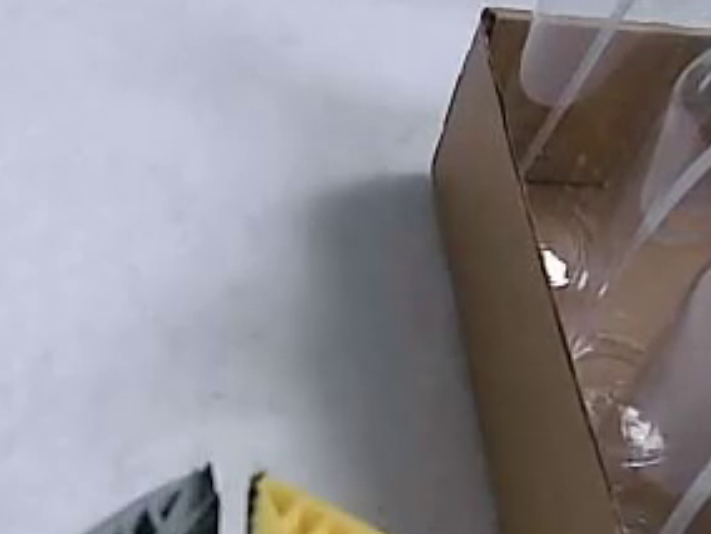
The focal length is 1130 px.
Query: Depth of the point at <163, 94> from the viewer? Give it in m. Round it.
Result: 0.31
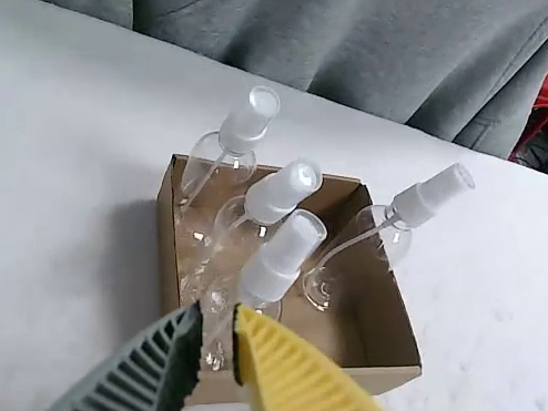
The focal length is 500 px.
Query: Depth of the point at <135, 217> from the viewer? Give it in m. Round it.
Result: 0.36
